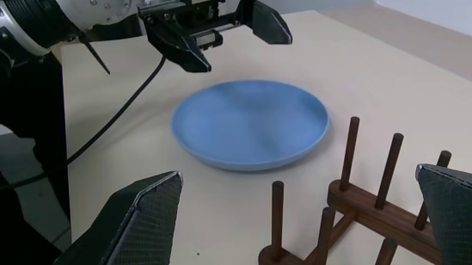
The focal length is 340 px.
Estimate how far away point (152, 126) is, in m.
0.43
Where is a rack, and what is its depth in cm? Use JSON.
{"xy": [370, 252], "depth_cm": 28.0}
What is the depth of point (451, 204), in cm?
8.4
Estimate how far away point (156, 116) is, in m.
0.45
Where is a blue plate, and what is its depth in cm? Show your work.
Pixel: (248, 124)
Opposite edges: (171, 126), (329, 126)
Apparent span = 329 - 171 = 158 px
Physical span ~ 18.5 cm
Depth = focal length * physical span / apparent span = 340 * 18.5 / 158 = 39.8 cm
